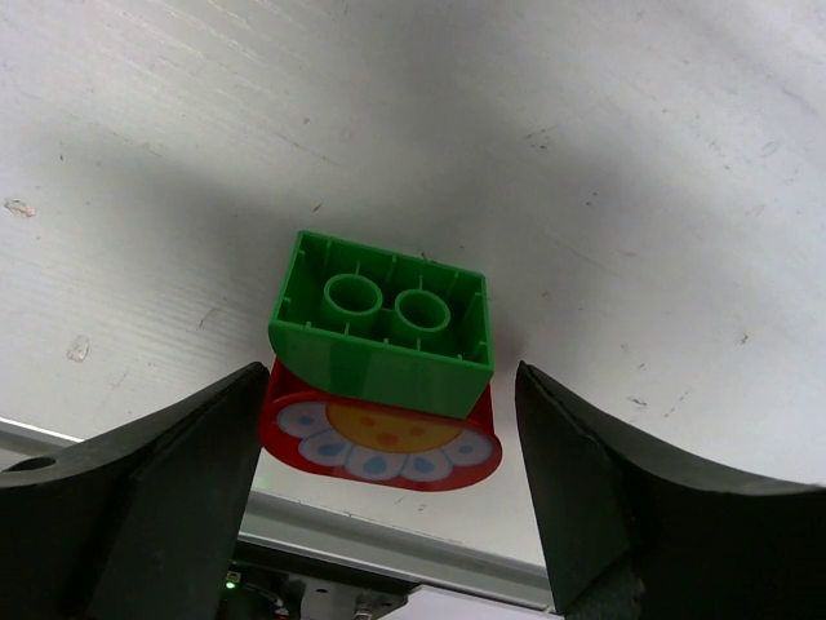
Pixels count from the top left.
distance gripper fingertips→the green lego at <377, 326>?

I'd put it at 1.7 inches.

